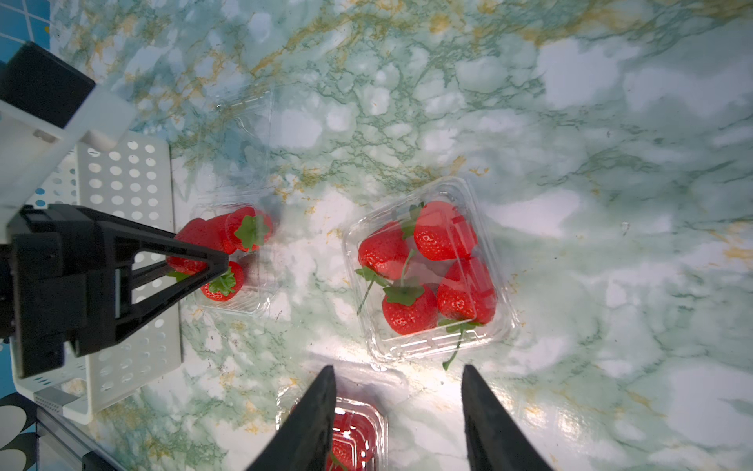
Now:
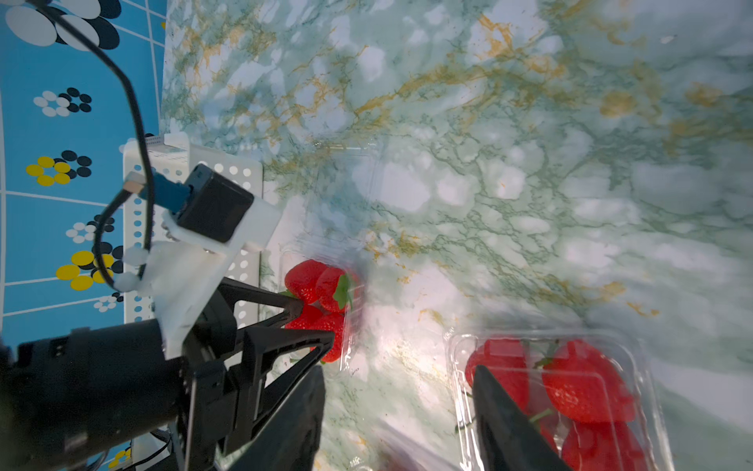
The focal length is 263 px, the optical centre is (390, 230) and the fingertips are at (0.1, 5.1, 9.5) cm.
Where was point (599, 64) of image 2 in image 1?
out of view
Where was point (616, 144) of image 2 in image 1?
[443, 52]
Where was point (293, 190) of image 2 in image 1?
[202, 160]
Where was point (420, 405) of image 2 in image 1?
[338, 320]
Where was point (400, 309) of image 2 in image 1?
[311, 238]
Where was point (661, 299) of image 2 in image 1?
[488, 158]
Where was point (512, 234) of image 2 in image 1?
[386, 141]
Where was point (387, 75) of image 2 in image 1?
[275, 34]
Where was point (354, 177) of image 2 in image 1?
[256, 131]
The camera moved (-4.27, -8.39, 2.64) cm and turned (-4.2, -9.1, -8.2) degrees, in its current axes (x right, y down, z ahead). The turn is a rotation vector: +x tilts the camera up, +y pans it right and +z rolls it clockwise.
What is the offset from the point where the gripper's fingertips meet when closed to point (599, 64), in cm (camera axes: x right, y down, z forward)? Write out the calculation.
Same point in image 1: out of view, so can't triangulate
Depth by eye ≈ 15.7 cm
Right of the camera ≈ 12.5 cm
Down from the camera ≈ -9.3 cm
Offset = (right, down, depth) − fingertips = (12.5, -9.3, 15.7) − (0.1, 5.1, 9.5) = (12.4, -14.4, 6.2) cm
Would the fingertips close on that exact spot? no
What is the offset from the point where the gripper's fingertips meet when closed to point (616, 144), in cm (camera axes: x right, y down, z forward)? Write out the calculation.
Same point in image 1: (443, 52)
Lens distortion: small, but non-square pixels can throw off triangulation
Depth by eye ≈ 15.4 cm
Right of the camera ≈ 13.2 cm
Down from the camera ≈ -4.7 cm
Offset = (right, down, depth) − fingertips = (13.2, -4.7, 15.4) − (0.1, 5.1, 9.5) = (13.1, -9.8, 5.9) cm
Would the fingertips close on that exact spot? no
